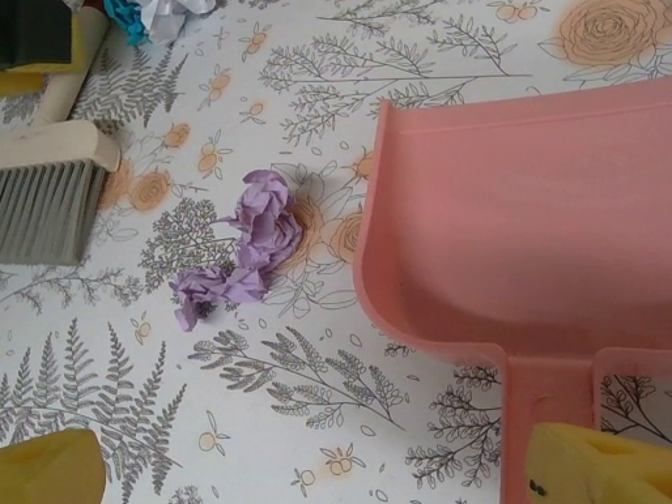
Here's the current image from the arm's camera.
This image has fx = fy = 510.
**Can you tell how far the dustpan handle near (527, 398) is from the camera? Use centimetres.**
15.8 cm

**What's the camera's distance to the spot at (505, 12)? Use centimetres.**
25.6 cm

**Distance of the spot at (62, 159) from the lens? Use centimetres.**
32.7 cm

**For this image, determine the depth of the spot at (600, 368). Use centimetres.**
15.2 cm

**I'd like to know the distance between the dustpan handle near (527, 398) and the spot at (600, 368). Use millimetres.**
22 mm

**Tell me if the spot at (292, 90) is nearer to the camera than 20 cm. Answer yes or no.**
no

